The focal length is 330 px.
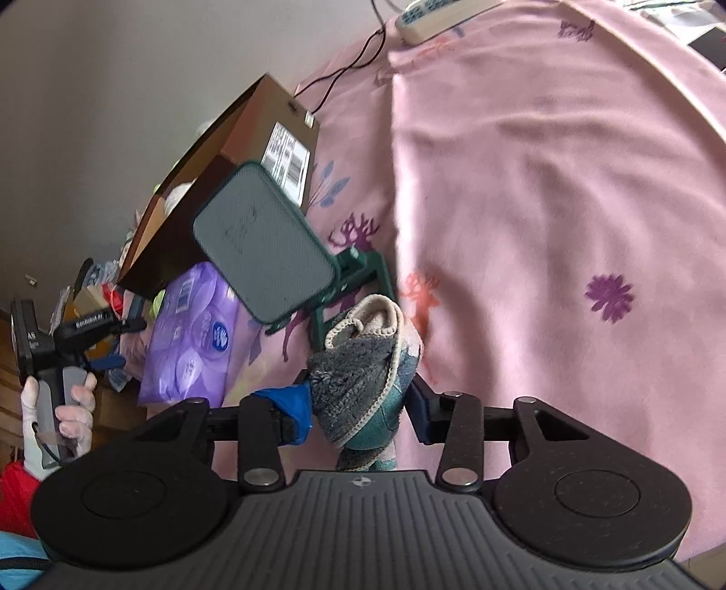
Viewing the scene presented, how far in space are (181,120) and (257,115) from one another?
1.694 feet

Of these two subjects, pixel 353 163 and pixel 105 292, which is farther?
pixel 105 292

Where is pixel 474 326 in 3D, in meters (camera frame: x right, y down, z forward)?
(0.058, 0.016, 0.168)

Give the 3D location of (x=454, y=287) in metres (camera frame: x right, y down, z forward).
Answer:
(0.052, -0.005, 0.186)

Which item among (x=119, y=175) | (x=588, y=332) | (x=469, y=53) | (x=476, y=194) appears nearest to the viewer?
(x=588, y=332)

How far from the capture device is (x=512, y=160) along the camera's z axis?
196 mm

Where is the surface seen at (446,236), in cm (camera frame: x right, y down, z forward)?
(5.2, -3.7, 20.6)

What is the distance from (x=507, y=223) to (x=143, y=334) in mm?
660

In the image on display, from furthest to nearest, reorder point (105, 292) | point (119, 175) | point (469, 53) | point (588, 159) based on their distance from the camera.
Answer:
point (105, 292) → point (119, 175) → point (469, 53) → point (588, 159)

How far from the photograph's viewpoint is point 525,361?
14.3 centimetres

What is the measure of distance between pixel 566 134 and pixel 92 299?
3.501 feet

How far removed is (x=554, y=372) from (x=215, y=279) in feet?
0.99

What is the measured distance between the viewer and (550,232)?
161 millimetres

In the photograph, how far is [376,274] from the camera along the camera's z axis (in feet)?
0.74

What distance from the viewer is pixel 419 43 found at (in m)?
0.36

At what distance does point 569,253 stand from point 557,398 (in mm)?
73

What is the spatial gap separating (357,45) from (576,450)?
0.68 m

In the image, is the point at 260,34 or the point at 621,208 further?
the point at 260,34

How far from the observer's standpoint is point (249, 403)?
0.09 meters

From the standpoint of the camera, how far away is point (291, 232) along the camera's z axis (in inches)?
6.51

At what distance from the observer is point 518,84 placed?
0.722ft

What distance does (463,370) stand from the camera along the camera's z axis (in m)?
0.16

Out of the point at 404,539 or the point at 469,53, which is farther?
the point at 469,53
